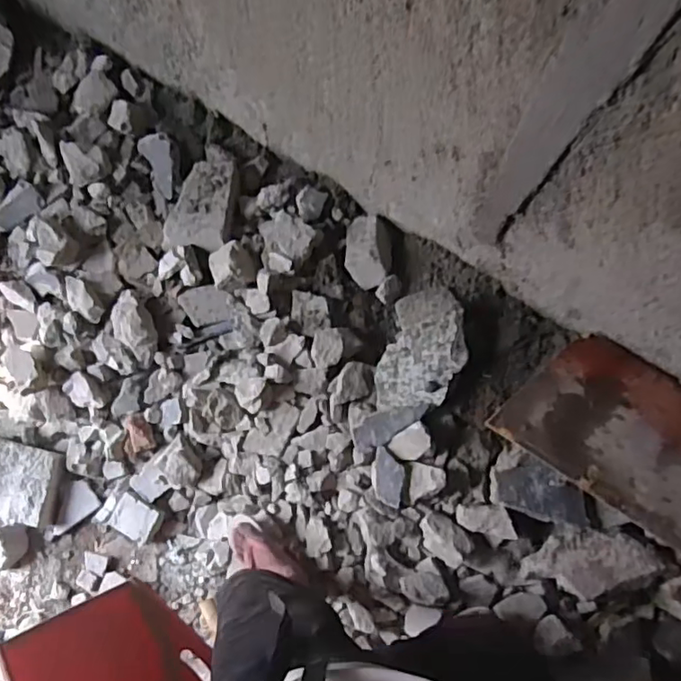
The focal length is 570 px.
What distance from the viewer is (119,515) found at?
4.279ft

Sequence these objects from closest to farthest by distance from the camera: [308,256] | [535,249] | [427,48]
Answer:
[427,48] < [535,249] < [308,256]

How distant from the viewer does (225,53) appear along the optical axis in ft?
4.393

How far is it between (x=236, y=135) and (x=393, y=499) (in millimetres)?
983

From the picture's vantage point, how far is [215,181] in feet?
4.825

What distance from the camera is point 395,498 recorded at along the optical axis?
1.350 meters

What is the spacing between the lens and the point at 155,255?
148.4 cm

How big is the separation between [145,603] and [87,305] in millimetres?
798

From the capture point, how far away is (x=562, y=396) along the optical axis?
136.8cm

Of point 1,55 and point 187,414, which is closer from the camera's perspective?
point 187,414

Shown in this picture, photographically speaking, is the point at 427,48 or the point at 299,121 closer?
the point at 427,48

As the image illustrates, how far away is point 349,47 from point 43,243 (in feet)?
2.677

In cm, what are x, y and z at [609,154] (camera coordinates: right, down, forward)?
(35.6, -23.9, 100.6)

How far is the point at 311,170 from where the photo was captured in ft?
5.012

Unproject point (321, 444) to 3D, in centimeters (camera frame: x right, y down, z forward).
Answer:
(-5.3, 25.8, 140.0)

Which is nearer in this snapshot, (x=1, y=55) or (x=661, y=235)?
(x=661, y=235)

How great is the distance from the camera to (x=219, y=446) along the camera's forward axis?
138.6 centimetres

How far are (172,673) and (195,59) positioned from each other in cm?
130.5

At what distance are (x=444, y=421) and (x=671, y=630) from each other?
2.138 ft

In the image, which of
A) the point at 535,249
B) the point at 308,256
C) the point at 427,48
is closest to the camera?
the point at 427,48

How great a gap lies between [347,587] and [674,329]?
0.817 meters

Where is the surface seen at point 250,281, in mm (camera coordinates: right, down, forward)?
(-231, -131, 1447)

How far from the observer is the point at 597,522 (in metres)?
1.366
